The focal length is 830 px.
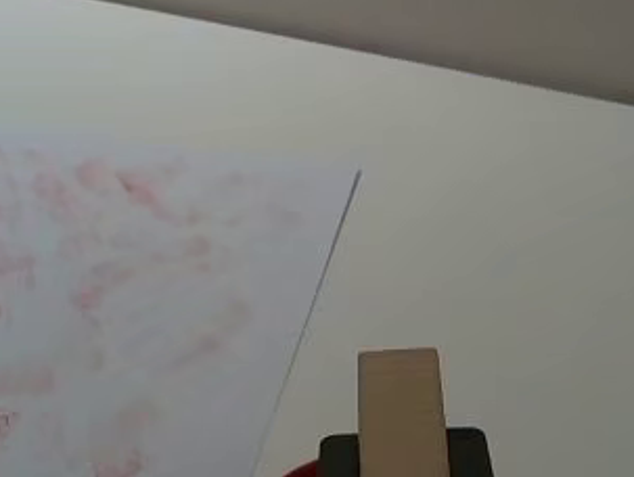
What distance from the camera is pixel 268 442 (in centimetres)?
24.6

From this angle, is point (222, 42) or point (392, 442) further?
point (222, 42)

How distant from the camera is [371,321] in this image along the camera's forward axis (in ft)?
0.931

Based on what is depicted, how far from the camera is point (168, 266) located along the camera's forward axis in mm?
303

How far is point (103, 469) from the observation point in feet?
0.776

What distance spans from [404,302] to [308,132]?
119mm

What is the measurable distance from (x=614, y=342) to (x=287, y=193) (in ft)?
0.465

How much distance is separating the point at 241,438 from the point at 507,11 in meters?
0.299

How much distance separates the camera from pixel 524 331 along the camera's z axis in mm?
281

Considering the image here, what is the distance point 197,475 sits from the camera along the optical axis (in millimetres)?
236

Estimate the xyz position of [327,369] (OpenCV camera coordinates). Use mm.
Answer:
(4, 42, 267)

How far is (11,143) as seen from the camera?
1.191 ft

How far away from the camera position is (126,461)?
0.239m

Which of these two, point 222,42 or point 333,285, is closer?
point 333,285

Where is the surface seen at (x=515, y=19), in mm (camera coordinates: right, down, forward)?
(110, -120, 446)

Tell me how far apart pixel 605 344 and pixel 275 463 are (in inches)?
4.74

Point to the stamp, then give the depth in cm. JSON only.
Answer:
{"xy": [404, 463], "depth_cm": 15.5}

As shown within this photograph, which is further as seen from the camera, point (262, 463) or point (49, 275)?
point (49, 275)
